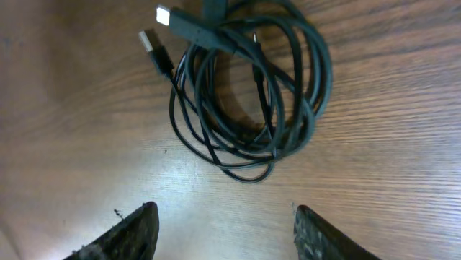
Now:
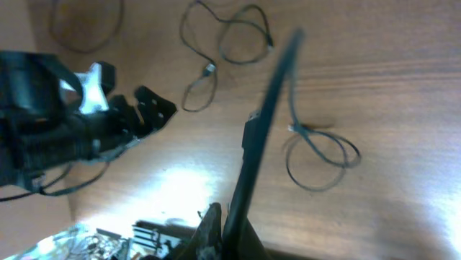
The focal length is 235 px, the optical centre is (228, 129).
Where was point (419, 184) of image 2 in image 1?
out of view
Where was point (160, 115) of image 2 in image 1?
out of view
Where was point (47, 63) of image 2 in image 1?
moved
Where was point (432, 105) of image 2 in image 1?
[458, 118]
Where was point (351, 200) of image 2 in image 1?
out of view
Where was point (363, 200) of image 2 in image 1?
out of view
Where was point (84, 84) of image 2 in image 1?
out of view
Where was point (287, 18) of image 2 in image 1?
out of view
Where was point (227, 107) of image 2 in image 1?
[86, 139]
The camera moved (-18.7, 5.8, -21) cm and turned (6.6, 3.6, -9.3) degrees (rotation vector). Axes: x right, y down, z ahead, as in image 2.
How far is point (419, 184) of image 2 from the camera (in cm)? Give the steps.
Match in image 1: out of view, so can't triangulate
Depth by eye ≈ 34.5 cm
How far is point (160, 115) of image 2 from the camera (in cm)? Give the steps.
Match in image 1: out of view, so can't triangulate
Depth by eye ≈ 33.0 cm
